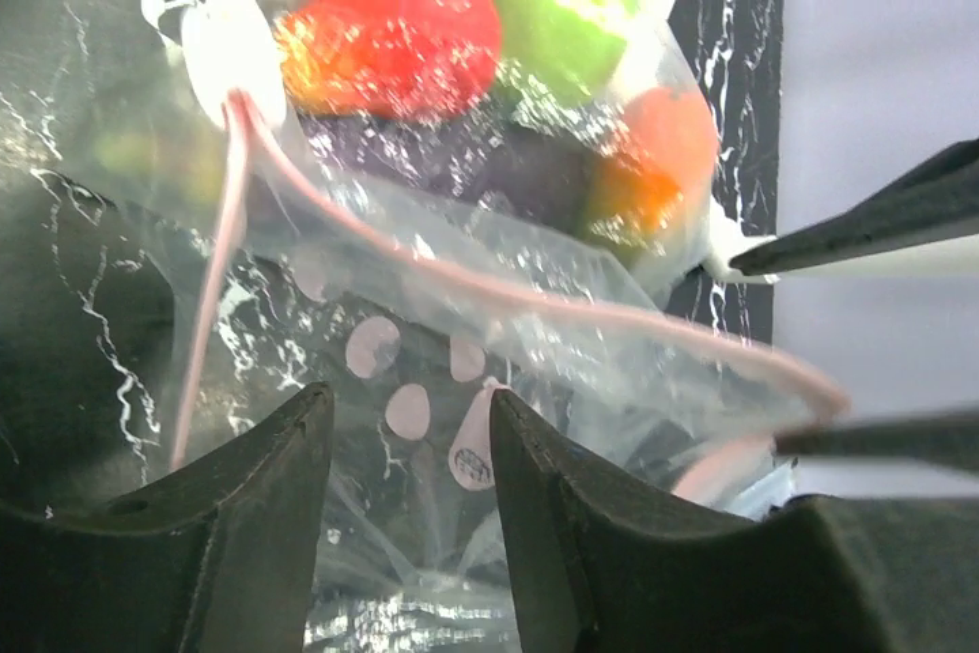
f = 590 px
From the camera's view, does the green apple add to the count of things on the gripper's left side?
no

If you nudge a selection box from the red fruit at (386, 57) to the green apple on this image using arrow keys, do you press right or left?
right

